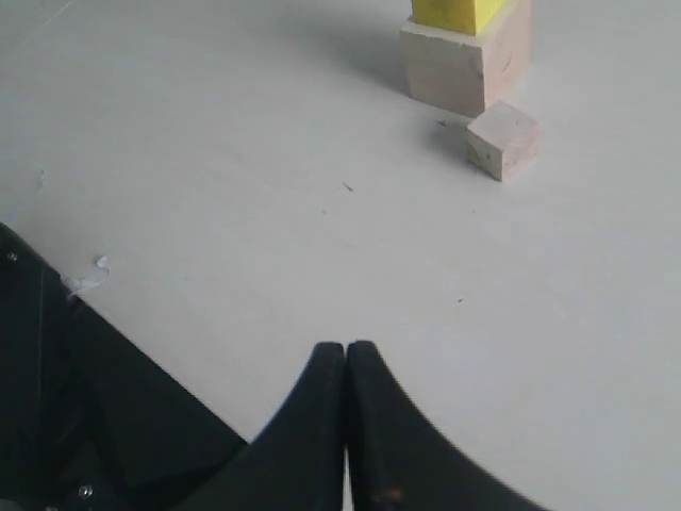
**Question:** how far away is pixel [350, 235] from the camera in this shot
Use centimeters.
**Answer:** 44.9 centimeters

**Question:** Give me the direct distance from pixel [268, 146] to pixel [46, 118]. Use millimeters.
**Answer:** 337 millimeters

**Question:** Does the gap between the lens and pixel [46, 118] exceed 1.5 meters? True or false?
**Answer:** False

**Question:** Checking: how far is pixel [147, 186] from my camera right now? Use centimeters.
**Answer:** 55.3 centimeters

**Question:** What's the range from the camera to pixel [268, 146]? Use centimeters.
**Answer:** 53.7 centimeters

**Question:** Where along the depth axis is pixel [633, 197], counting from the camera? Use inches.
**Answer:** 15.6 inches

